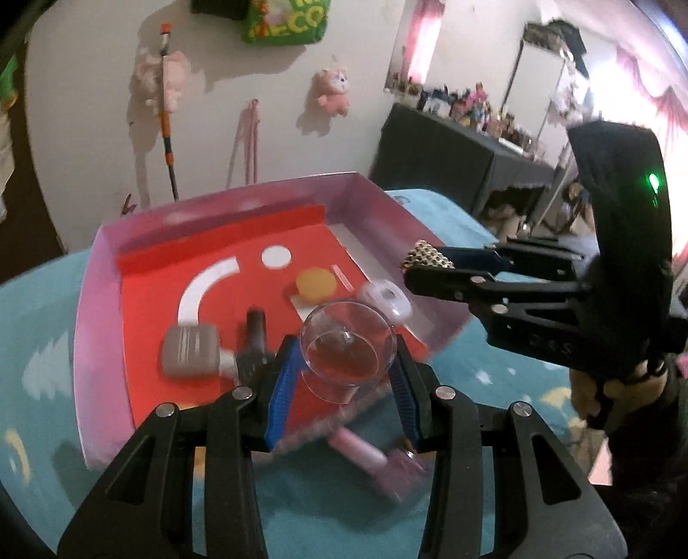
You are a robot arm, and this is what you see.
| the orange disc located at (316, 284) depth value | 25 centimeters. |
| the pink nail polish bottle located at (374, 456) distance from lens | 15 centimeters. |
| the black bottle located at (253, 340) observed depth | 19 centimeters. |
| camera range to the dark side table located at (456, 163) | 106 centimeters. |
